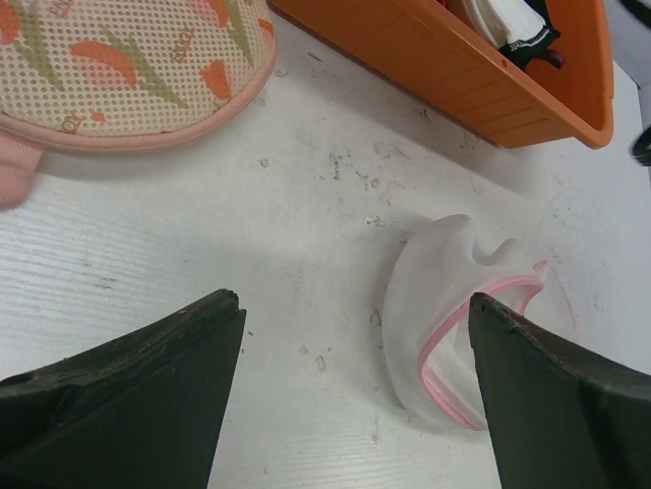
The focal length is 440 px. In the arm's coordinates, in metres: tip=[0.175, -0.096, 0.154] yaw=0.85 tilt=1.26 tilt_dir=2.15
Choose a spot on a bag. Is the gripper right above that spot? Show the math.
Bag: pixel (90, 75)
Where the gripper would land: (202, 331)
Gap right in the image ~ -0.082 m
Gap up in the image ~ 0.112 m
Image right, in the arm's axes = (cos(yaw), sin(yaw)) = (cos(0.85), sin(0.85)) = (0.660, 0.751)
Image up, in the arm's axes = (-sin(yaw), cos(yaw)) = (-0.751, 0.660)
Move = gap right * image right + gap up * image up = -0.082 * (0.660, 0.751) + 0.112 * (-0.751, 0.660) = (-0.138, 0.012) m
New position = tip + move = (0.175, -0.096) + (-0.138, 0.012) = (0.037, -0.084) m
Length of the move = sqrt((-0.138)**2 + 0.012**2) = 0.139 m
Lined up (within 0.02 m)? 0.139 >= 0.02, so no
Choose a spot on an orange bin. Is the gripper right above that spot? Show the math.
Orange bin: pixel (404, 36)
Where the gripper would land: (202, 331)
Gap right in the image ~ 0.101 m
Gap up in the image ~ 0.219 m
Image right, in the arm's axes = (cos(yaw), sin(yaw)) = (cos(0.85), sin(0.85)) = (0.660, 0.751)
Image up, in the arm's axes = (-sin(yaw), cos(yaw)) = (-0.751, 0.660)
Move = gap right * image right + gap up * image up = 0.101 * (0.660, 0.751) + 0.219 * (-0.751, 0.660) = (-0.098, 0.220) m
New position = tip + move = (0.175, -0.096) + (-0.098, 0.220) = (0.077, 0.124) m
Length of the move = sqrt((-0.098)**2 + 0.220**2) = 0.241 m
Lined up (within 0.02 m)? 0.241 >= 0.02, so no
